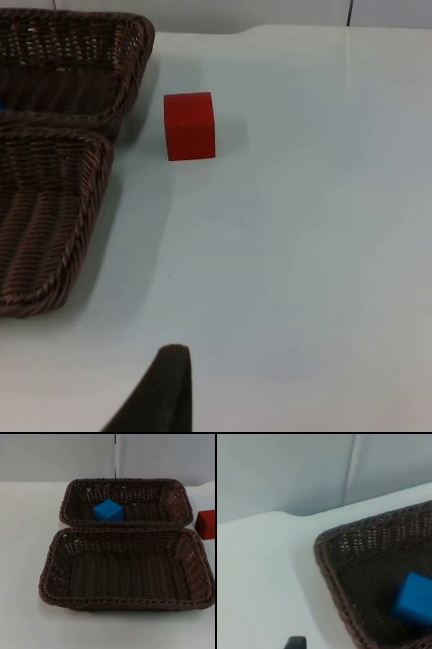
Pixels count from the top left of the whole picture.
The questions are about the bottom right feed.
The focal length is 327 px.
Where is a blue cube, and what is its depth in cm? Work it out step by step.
Location: (421, 599)
Edges: (413, 621), (428, 578)
Apparent size = √((428 - 413)² + (621 - 578)²) = 46 px
Actual size ≈ 5.8 cm
Depth = focal length × actual size / apparent size = 327 × 5.8 / 46 = 41.2 cm
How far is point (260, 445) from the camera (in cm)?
42.9
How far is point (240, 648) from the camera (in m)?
0.430
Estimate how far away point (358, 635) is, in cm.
37.7
